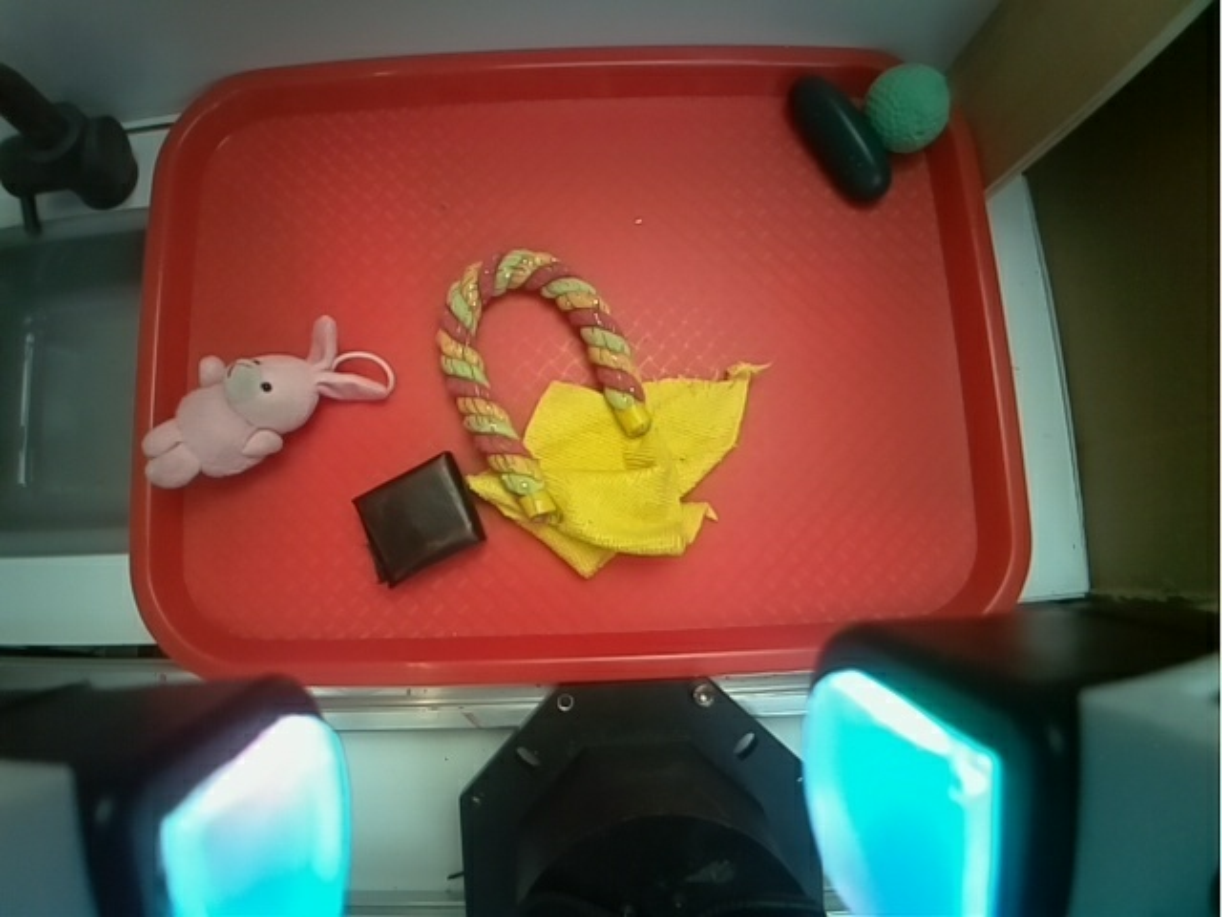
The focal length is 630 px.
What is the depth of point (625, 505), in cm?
26.7
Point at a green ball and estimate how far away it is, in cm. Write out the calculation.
Location: (909, 104)
Edges: (875, 127), (947, 83)
Span in pixels = √((947 - 875)² + (127 - 83)²) = 84 px
Real span ≈ 3.8 cm
Distance = focal length · real span / span in pixels = 630 · 3.8 / 84 = 28.5 cm
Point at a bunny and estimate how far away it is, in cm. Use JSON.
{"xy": [258, 405], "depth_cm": 27.4}
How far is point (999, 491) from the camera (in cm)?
28.7
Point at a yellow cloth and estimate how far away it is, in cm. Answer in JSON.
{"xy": [640, 478], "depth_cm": 26.8}
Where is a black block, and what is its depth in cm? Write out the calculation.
Location: (419, 516)
Edges: (368, 544), (471, 493)
Span in pixels = √((471 - 368)² + (544 - 493)²) = 115 px
Real span ≈ 5.0 cm
Distance = focal length · real span / span in pixels = 630 · 5.0 / 115 = 27.4 cm
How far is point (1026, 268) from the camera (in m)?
0.31
